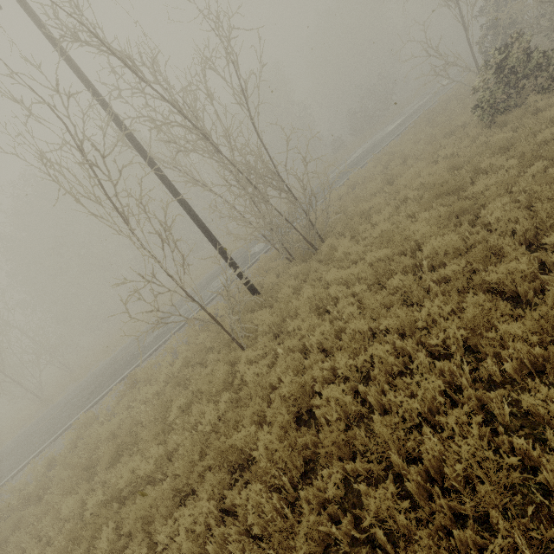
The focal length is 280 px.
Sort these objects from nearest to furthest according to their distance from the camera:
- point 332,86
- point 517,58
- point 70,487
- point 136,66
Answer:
point 136,66
point 70,487
point 517,58
point 332,86

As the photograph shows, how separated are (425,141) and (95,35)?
49.4 feet

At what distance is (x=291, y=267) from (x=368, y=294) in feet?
15.3

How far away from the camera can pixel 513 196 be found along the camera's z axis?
627 centimetres

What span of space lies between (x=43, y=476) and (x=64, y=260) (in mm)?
25162

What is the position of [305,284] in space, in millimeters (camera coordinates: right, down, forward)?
(945, 247, 9305)

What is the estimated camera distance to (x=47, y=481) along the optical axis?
8.70 m

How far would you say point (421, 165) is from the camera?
11.8 m

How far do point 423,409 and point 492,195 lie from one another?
19.3 feet

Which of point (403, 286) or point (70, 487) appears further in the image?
point (70, 487)

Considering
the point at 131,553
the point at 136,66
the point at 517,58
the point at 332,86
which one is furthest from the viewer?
the point at 332,86

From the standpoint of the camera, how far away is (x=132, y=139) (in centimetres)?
829

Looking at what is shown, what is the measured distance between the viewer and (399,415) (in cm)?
379

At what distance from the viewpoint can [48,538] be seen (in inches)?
270

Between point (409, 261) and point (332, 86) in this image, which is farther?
point (332, 86)

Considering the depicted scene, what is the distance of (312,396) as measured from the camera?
5570 millimetres

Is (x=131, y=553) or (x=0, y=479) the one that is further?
(x=0, y=479)

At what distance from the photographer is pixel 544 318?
3.81m

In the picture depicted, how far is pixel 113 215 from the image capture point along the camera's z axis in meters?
29.0
